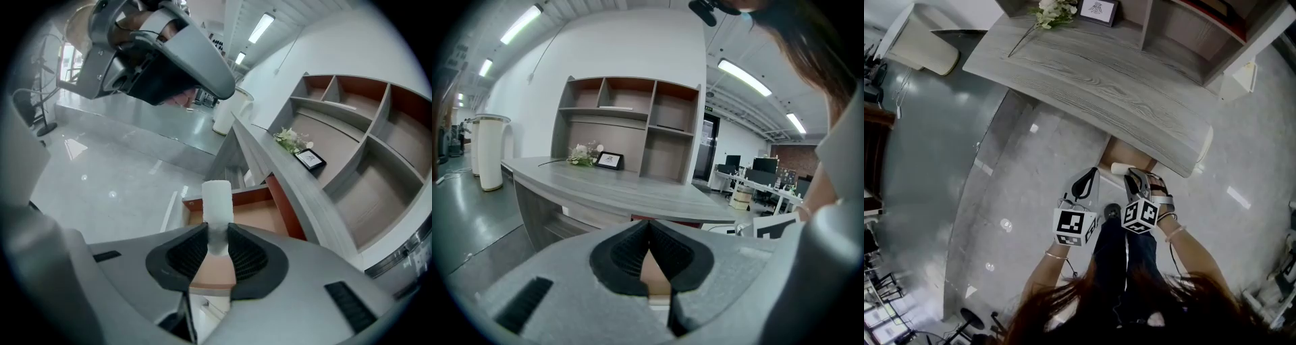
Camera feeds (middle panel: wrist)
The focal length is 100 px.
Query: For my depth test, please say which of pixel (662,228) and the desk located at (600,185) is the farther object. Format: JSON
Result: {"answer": "desk located at (600,185)"}
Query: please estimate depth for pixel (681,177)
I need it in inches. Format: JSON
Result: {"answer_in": 23.7}
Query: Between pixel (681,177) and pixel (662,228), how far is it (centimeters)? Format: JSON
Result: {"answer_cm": 54.9}
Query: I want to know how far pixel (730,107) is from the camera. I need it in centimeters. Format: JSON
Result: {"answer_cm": 255.9}
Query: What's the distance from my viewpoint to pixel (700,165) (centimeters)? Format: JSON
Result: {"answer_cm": 352.3}
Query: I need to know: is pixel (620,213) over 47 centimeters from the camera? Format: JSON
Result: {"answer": false}
